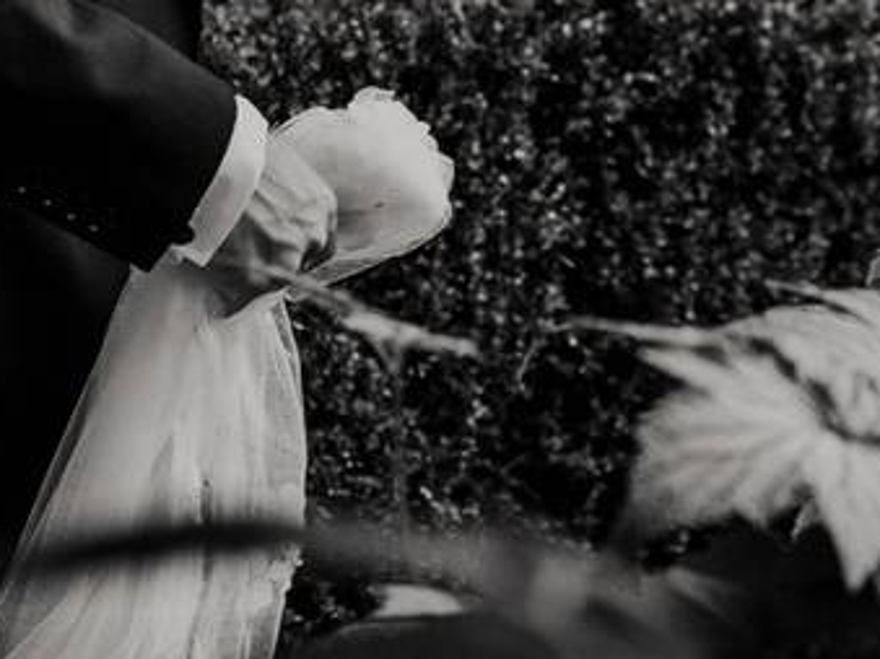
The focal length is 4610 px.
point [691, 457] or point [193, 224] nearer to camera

Point [691, 457]

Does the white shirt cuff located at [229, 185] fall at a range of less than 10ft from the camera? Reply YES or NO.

YES

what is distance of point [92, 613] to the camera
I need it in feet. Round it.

7ft

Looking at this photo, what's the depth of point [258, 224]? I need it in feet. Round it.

7ft

